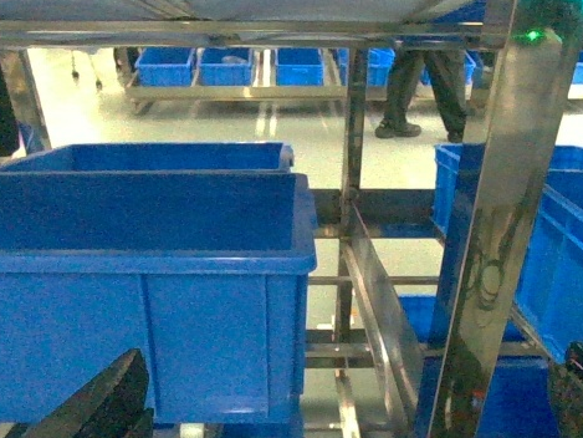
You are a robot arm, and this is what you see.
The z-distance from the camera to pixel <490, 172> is 27.3 centimeters.
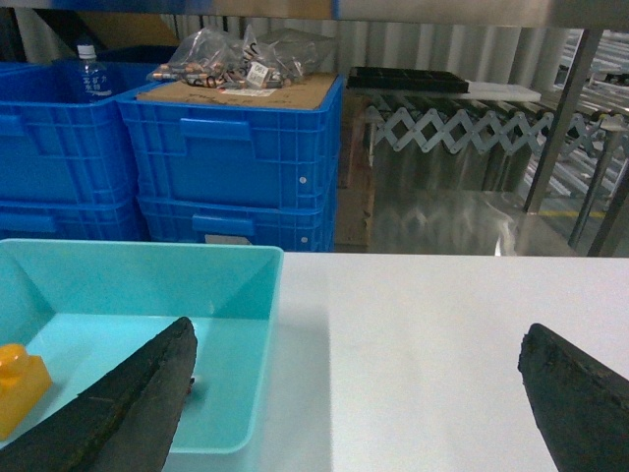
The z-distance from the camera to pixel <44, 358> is 40.9 centimeters.
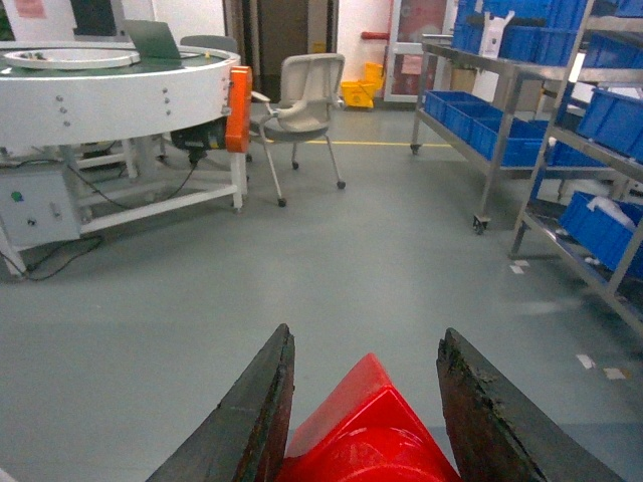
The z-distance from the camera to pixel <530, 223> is 193.5 centimeters.
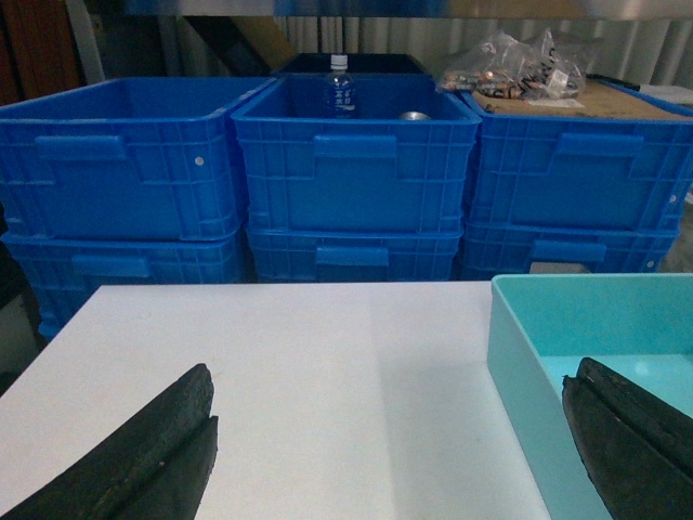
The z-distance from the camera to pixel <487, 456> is 36.6 centimeters.
